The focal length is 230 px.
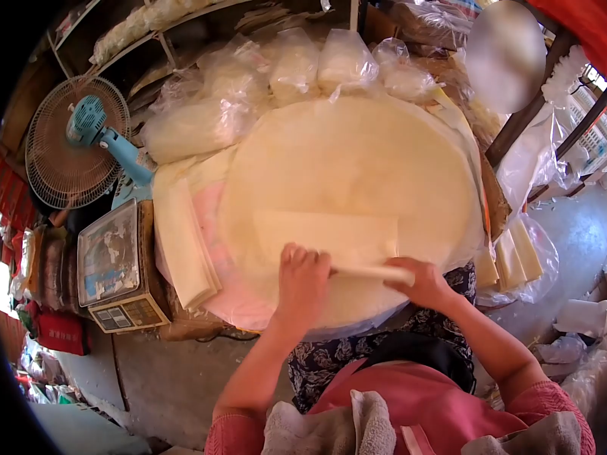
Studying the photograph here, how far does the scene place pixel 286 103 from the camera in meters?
0.621

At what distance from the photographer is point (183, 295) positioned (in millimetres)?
414

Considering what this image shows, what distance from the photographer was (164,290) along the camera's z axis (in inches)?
20.14

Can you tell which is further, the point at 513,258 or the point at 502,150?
the point at 513,258

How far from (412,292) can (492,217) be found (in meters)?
0.309

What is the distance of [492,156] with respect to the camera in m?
0.428

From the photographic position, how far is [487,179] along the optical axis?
416mm

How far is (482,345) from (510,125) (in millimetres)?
469

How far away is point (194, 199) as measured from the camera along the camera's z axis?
0.540m

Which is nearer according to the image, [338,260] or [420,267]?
[420,267]

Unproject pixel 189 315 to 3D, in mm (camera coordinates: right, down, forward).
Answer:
(-286, 210, 498)

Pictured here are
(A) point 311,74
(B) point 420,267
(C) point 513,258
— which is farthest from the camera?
(C) point 513,258

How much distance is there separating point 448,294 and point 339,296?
0.188 meters

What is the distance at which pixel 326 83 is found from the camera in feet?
1.982

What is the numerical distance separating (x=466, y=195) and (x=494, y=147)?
0.162 metres

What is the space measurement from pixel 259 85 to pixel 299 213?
1.473ft

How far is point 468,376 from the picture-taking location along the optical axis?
316 millimetres

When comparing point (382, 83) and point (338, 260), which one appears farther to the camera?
point (382, 83)

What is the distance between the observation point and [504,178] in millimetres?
376

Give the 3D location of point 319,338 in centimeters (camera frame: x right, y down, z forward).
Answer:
(2.9, 24.2, 47.3)

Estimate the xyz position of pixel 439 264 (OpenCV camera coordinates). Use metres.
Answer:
(0.280, 0.079, 0.426)

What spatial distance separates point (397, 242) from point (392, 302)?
0.397 ft

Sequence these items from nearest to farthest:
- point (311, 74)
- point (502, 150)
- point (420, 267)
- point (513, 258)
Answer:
point (420, 267)
point (502, 150)
point (311, 74)
point (513, 258)
